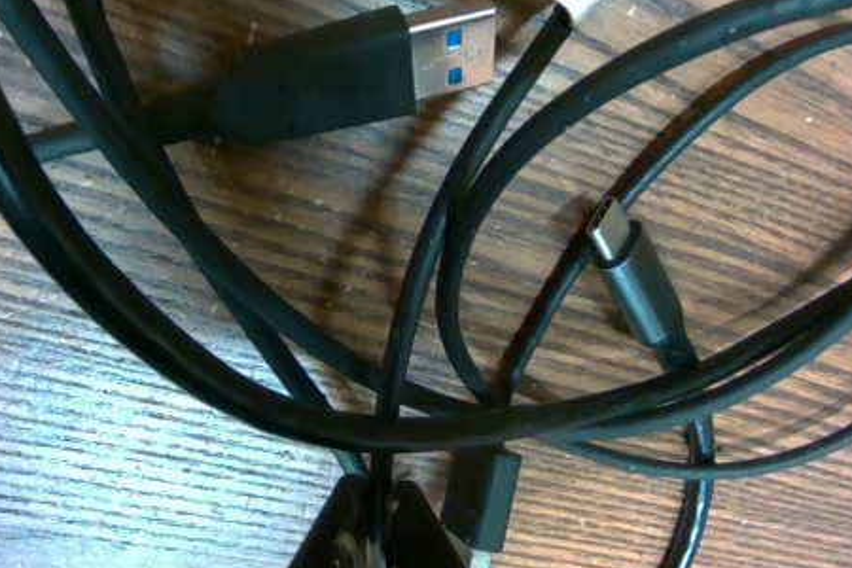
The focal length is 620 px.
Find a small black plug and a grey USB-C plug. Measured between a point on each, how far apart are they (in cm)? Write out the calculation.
Small black plug: pixel (483, 495), depth ≈ 11.2 cm
Grey USB-C plug: pixel (635, 275), depth ≈ 10.3 cm
Offset in the image plane ≈ 4.7 cm
Depth offset = 11.2 − 10.3 = 0.9 cm
Straight-line distance = √(offset in the image plane² + depth offset²) = √(4.7² + 0.9²) = 4.8 cm
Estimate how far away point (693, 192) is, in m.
0.111
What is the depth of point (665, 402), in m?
0.115
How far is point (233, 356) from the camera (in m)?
0.109
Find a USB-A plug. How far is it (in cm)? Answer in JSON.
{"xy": [345, 65], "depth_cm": 8.5}
